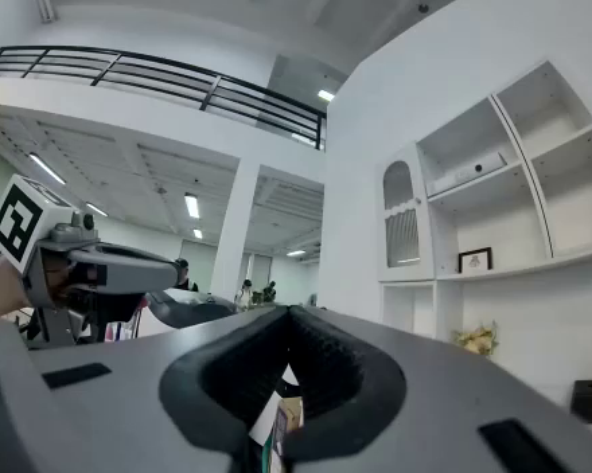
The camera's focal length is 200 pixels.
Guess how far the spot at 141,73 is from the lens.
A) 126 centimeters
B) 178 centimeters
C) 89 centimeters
B
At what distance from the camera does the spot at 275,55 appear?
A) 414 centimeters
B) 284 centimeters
B
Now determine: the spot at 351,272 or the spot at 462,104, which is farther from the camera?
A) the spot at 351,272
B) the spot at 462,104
A
